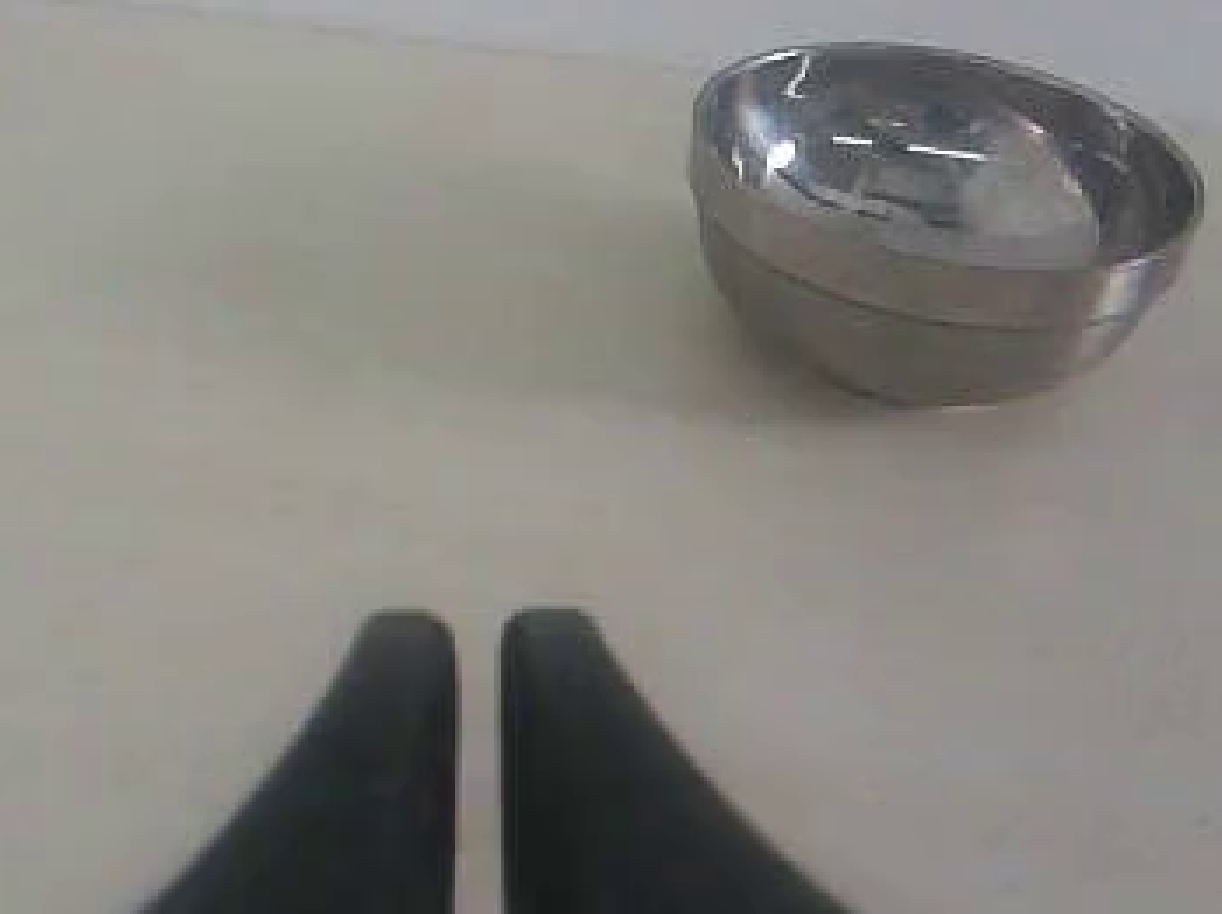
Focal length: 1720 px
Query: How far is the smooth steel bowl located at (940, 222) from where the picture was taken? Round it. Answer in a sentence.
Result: The camera is separated from the smooth steel bowl located at (940, 222) by 51 centimeters.
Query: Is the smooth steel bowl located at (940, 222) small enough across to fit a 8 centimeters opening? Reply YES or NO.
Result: NO.
